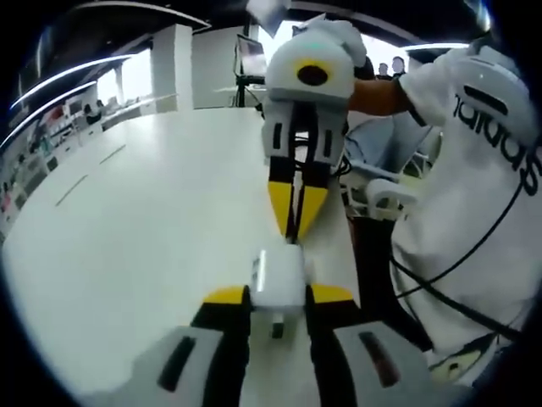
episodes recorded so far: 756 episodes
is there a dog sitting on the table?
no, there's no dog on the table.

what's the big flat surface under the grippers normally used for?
working or putting things on

Report the depth value at the white charger adapter located at (279,278). Reply in plain English.
99 millimeters, roughly.

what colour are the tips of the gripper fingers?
yellow and black

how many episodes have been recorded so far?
756 episodes

Can you tell how far the white desk located at (152,220) is from the camera? Reply in plain English.
Somewhere near 177 millimeters.

i need the depth for the spot located at (382,191)
Reply in plain English.
Close to 426 millimeters.

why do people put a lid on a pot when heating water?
it keeps the heat in so the water boils faster.

